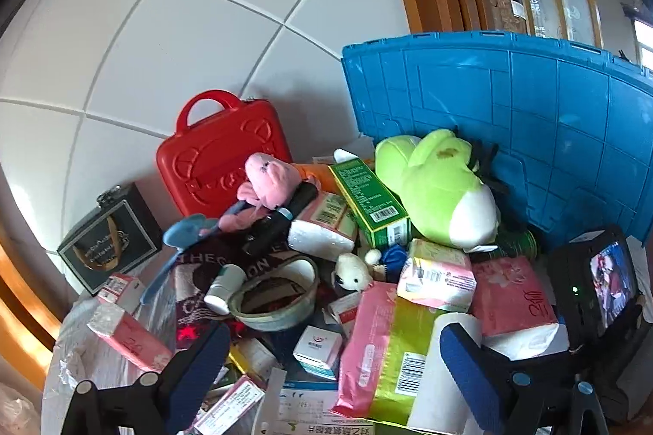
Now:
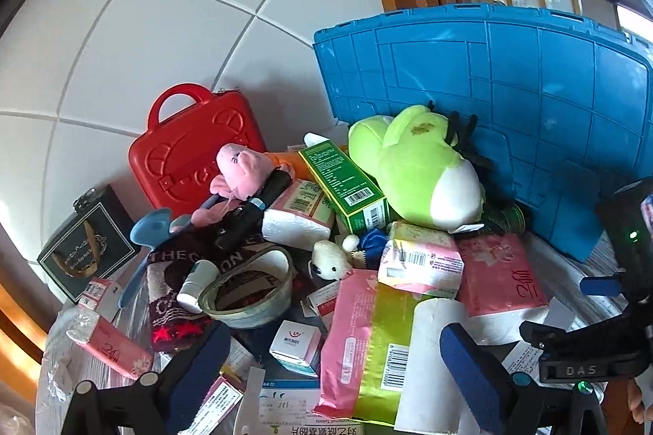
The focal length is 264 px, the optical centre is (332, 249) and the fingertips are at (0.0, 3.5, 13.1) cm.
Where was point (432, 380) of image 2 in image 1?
[444, 387]
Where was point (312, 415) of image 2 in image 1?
[328, 414]
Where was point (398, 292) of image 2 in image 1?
[415, 306]
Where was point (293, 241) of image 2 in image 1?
[318, 251]
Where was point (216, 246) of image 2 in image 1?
[244, 251]
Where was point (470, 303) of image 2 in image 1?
[486, 321]
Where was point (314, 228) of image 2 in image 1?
[339, 241]
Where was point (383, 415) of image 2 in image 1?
[395, 417]
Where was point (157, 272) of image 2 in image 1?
[186, 273]
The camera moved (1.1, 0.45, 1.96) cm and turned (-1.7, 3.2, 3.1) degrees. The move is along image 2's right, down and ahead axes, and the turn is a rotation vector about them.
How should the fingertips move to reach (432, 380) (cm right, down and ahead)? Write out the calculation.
Same point in image 1: (444, 387)
Lens distortion: too large to triangulate
Estimated depth ≈ 15.2 cm
Right of the camera ≈ 6.7 cm
Down from the camera ≈ 8.8 cm
From the fingertips = (right, down, depth) − fingertips = (6.7, 8.8, 15.2) − (0.0, 3.5, 13.1) = (6.7, 5.3, 2.1) cm
Between the fingers? no
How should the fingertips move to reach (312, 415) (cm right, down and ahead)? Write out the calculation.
Same point in image 1: (328, 414)
Lens distortion: too large to triangulate
Estimated depth ≈ 20.5 cm
Right of the camera ≈ -1.9 cm
Down from the camera ≈ 15.1 cm
From the fingertips = (right, down, depth) − fingertips = (-1.9, 15.1, 20.5) − (0.0, 3.5, 13.1) = (-1.9, 11.6, 7.4) cm
Between the fingers? no
